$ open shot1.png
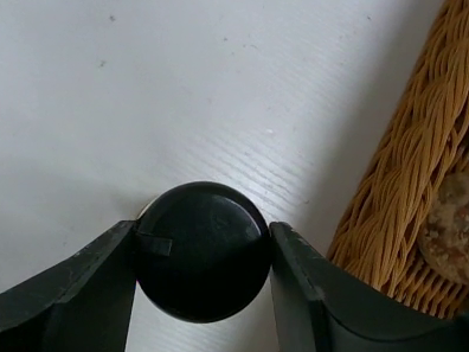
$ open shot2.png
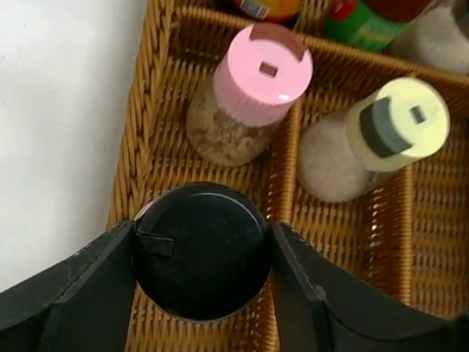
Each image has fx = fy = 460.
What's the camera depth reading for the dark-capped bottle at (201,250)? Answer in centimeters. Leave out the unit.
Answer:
13.1
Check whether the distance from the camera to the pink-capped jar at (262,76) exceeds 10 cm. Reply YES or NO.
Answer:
YES
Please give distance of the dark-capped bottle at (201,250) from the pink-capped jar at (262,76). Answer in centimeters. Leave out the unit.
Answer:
13.5
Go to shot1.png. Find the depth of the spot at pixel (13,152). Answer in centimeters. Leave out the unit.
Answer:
21.6
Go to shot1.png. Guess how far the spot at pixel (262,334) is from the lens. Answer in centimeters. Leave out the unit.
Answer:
24.3
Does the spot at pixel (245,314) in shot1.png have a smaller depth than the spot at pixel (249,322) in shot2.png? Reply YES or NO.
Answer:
YES
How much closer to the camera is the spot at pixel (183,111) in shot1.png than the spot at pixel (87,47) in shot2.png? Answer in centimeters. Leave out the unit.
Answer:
10.3
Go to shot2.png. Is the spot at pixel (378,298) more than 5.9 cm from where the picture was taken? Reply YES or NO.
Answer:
YES
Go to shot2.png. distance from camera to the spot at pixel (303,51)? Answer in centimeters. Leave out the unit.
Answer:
25.2
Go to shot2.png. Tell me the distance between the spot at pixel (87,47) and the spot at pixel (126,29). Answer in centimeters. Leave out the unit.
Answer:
3.3
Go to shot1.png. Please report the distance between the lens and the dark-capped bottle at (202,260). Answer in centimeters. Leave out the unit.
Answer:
13.2
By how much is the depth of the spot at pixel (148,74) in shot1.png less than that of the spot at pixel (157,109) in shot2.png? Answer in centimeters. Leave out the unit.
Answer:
9.6
